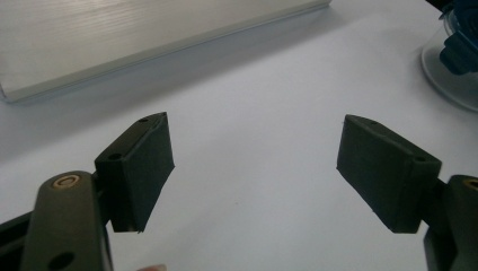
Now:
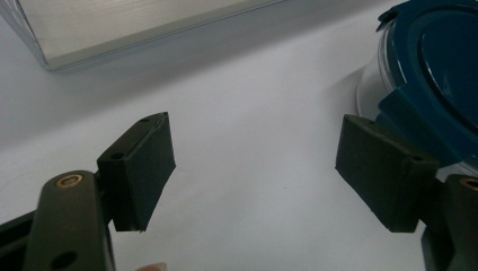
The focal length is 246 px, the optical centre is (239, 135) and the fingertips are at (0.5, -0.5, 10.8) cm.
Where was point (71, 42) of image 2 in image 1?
[32, 76]
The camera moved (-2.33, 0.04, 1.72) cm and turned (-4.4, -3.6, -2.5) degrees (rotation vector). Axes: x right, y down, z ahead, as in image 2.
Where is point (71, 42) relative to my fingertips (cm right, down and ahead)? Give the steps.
In image 1: (32, 76)
Lens distortion: small
Without the rotation = (32, 76) rotated by (4.4, 3.6, 2.5) degrees = (56, 51)
Parallax in x = 56 − 71 = -15 px
Pixels from centre = 56 − 239 = -183 px
Depth = (focal length × move right − pixels from centre × move ahead) / parallax = (246 × (-2.33) − (-183) × 1.72) / (-15) = (-573.18 − (-314.76)) / (-15) = -258.42 / (-15) = 17.2 cm
Right of the camera ≈ -11.9 cm
Down from the camera ≈ -6.6 cm
From the fingertips = (right, down, depth) − fingertips = (-11.9, -6.6, 17.2) − (0.5, -0.5, 10.8) = (-12.4, -6.1, 6.4) cm
Between the fingers? no
